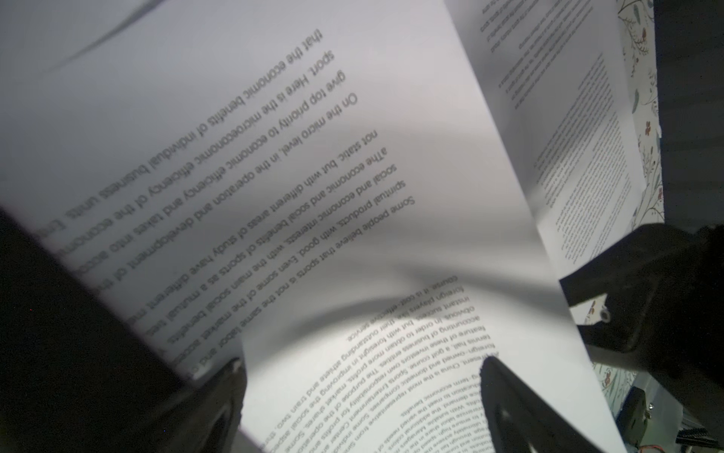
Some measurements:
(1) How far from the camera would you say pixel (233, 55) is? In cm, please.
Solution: About 8.5 centimetres from the camera.
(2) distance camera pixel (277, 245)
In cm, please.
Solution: The depth is 9.9 centimetres.
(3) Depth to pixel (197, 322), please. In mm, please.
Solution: It's roughly 89 millimetres from the lens.
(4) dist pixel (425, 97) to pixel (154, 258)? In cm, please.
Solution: They're about 11.4 centimetres apart.
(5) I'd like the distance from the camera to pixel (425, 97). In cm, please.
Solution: It's about 10.7 centimetres away.
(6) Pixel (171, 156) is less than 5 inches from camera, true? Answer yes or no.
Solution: Yes
